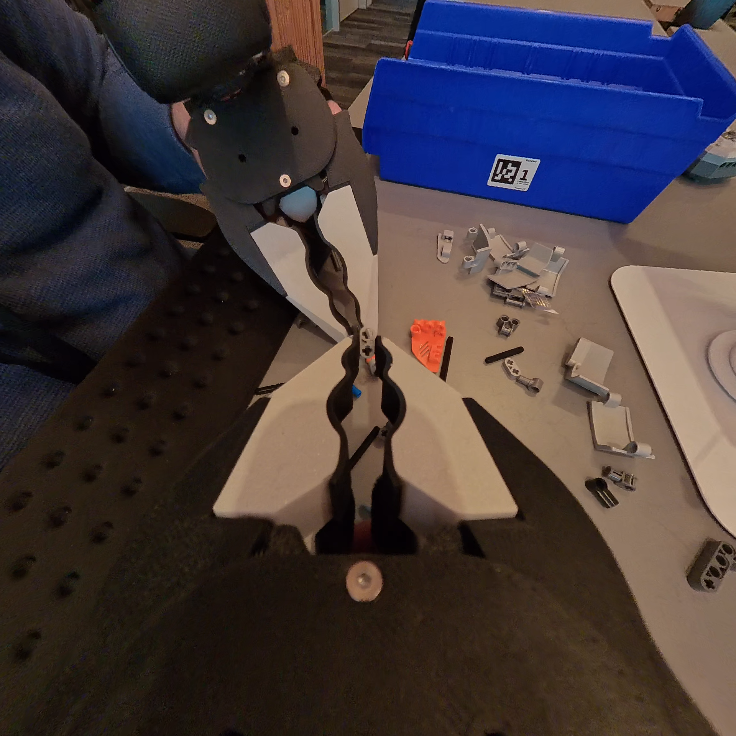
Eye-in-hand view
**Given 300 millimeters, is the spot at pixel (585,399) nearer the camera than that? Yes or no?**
yes

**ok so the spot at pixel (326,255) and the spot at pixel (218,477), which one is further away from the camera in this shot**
the spot at pixel (326,255)

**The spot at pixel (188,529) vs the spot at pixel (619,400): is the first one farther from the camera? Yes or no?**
no

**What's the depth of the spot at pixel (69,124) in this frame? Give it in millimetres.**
207 millimeters

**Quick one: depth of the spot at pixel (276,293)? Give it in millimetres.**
236 millimeters

